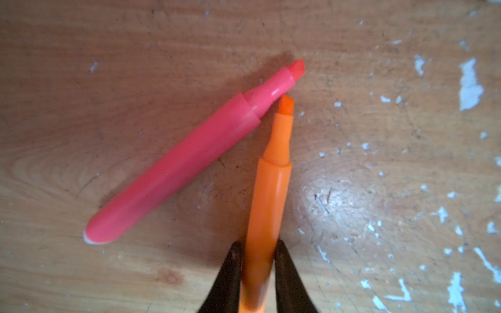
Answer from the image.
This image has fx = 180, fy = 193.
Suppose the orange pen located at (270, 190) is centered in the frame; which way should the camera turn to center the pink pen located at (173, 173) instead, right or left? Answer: Left.
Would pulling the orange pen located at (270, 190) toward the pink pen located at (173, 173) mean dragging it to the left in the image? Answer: Yes.
